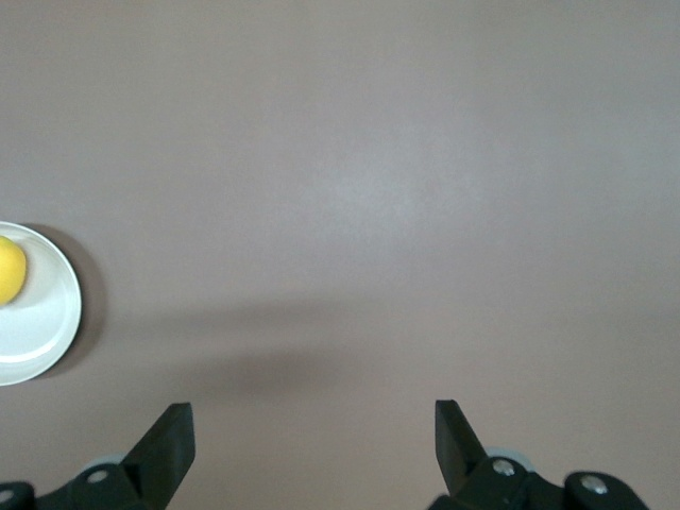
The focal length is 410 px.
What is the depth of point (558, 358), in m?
0.530
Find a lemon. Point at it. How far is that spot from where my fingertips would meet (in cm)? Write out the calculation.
Where the fingertips would meet: pixel (315, 406), depth: about 16.4 cm
Lemon: pixel (13, 257), depth: about 46.4 cm
Ahead = object depth - fingertip depth = 46.4 - 16.4 = 30.0 cm
Right of the fingertips: about -36.4 cm
Down from the fingertips: about -5.9 cm
Total distance = sqrt(ahead^2 + right^2 + down^2) = sqrt(30.0^2 + (-36.4)^2 + (-5.9)^2) = 47.5 cm
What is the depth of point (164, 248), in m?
0.503
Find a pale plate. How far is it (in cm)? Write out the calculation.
Location: (38, 323)
Edge pixels: (40, 235), (40, 373)
Size in the image = 373 - 235 = 138 px
Physical size: about 16.3 cm
Depth = focal length * physical size / size in the image = 410 * 16.3 / 138 = 48.4 cm
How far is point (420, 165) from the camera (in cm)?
51.0
